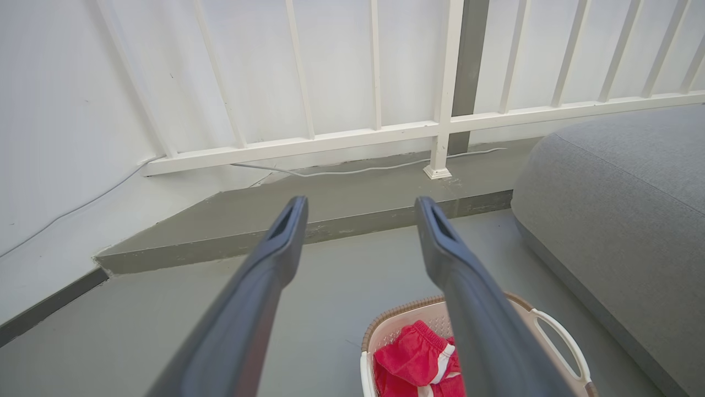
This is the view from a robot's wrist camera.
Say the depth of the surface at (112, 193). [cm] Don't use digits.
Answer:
sixty-five centimetres
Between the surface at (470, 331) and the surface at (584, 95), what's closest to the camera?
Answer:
the surface at (470, 331)
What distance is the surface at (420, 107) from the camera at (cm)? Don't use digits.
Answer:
one hundred centimetres
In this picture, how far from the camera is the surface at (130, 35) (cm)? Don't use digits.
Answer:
fifty-eight centimetres
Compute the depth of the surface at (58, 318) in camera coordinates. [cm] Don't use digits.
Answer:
sixty centimetres
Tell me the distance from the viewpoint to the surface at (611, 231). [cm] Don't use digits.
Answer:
forty-one centimetres
